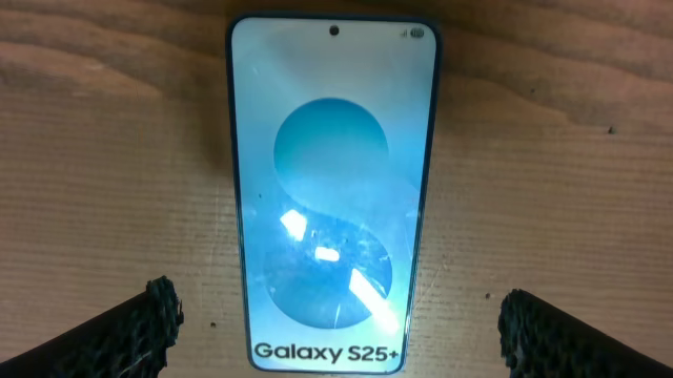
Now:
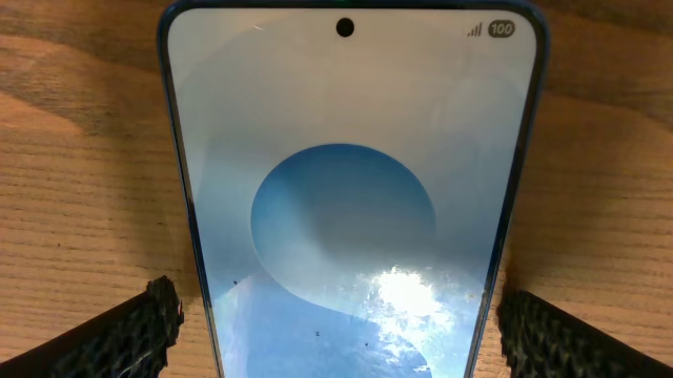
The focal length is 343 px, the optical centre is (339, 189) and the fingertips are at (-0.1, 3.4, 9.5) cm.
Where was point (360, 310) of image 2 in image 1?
[342, 214]
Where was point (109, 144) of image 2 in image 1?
[181, 104]
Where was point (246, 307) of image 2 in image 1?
[266, 214]
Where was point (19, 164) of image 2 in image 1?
[115, 118]
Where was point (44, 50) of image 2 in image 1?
[147, 43]
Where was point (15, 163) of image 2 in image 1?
[112, 117]
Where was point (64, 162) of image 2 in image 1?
[147, 116]
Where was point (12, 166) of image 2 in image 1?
[110, 119]
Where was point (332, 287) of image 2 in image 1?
[325, 198]
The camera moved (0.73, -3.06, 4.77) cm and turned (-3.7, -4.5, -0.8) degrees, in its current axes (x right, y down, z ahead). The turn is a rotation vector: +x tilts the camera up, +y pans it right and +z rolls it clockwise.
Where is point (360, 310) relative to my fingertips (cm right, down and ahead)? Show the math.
Same point in image 1: (342, 214)
Lens distortion: small
Without the rotation = (342, 214) rotated by (3.7, 4.5, 0.8) degrees = (369, 192)
Parallax in y = 192 - 310 = -118 px
Pixels from centre = 192 - 189 = 3 px
Depth = (focal length × move down - pixels from centre × move ahead) / parallax = (343 × (-3.06) - 3 × 4.77) / (-118) = (-1049.58 - 14.31) / (-118) = -1063.89 / (-118) = 9.0 cm
Right of the camera = (x - centre x) × depth / focal length = (360 - 339) × 9.0 / 343 = 0.6 cm
Down from the camera = (y - centre y) × depth / focal length = (310 - 189) × 9.0 / 343 = 3.2 cm
From the fingertips = (right, down, depth) - fingertips = (0.6, 3.2, 9.0) - (-0.1, 3.4, 9.5) = (0.7, -0.2, -0.5) cm
Is that point where the fingertips would close? yes
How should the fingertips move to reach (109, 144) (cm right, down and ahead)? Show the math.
Same point in image 1: (181, 104)
Lens distortion: small
Without the rotation = (181, 104) rotated by (3.7, 4.5, 0.8) degrees = (211, 81)
Parallax in x = 211 - 109 = 102 px
Pixels from centre = 211 - 339 = -128 px
Depth = (focal length × move right - pixels from centre × move ahead) / parallax = (343 × 0.73 - (-128) × 4.77) / 102 = (250.39 - (-610.56)) / 102 = 860.95 / 102 = 8.4 cm
Right of the camera = (x - centre x) × depth / focal length = (109 - 339) × 8.4 / 343 = -5.6 cm
Down from the camera = (y - centre y) × depth / focal length = (144 - 189) × 8.4 / 343 = -1.1 cm
From the fingertips = (right, down, depth) - fingertips = (-5.6, -1.1, 8.4) - (-0.1, 3.4, 9.5) = (-5.5, -4.5, -1.1) cm
Is that point where the fingertips would close? no
